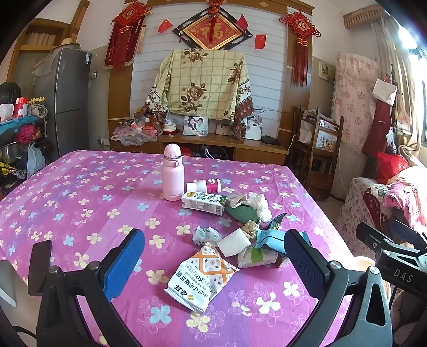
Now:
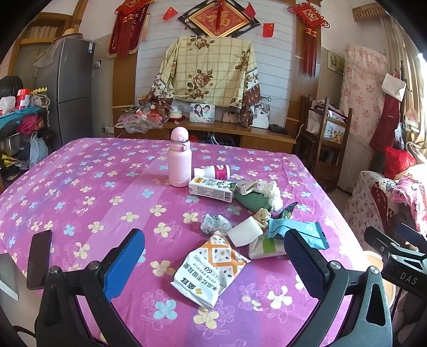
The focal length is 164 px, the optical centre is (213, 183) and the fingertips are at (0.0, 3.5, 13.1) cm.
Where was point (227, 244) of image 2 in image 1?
[217, 254]
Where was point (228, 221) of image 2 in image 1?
[218, 233]
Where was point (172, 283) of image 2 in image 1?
[166, 290]
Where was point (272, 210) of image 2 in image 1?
[260, 221]
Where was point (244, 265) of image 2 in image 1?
[233, 273]
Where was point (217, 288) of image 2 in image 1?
[208, 295]
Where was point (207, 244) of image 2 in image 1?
[198, 254]
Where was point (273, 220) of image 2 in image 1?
[261, 231]
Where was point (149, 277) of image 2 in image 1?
[145, 284]
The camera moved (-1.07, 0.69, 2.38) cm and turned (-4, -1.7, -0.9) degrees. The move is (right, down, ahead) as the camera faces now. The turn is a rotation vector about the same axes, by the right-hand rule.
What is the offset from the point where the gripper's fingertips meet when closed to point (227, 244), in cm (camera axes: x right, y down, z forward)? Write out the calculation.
Match in image 1: (217, 254)
Lens distortion: small
With the camera's turn undone = (217, 254) rotated by (4, 1.7, 0.9) degrees = (221, 241)
Shift in x = 221 - 227 = -6 px, too small to triangulate
Estimated depth ≈ 28.2 cm
Right of the camera ≈ 2.6 cm
Down from the camera ≈ 11.1 cm
Offset = (right, down, depth) - fingertips = (2.6, 11.1, 28.2) - (0.0, 3.5, 13.1) = (2.6, 7.6, 15.1) cm
Between the fingers? no
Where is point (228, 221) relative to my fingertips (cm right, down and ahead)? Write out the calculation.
Match in image 1: (218, 233)
Lens distortion: small
With the camera's turn undone = (218, 233) rotated by (4, 1.7, 0.9) degrees = (222, 221)
Shift in x = 222 - 228 = -6 px, too small to triangulate
Estimated depth ≈ 31.9 cm
Right of the camera ≈ 3.0 cm
Down from the camera ≈ 7.7 cm
Offset = (right, down, depth) - fingertips = (3.0, 7.7, 31.9) - (0.0, 3.5, 13.1) = (3.0, 4.2, 18.8) cm
Between the fingers? no
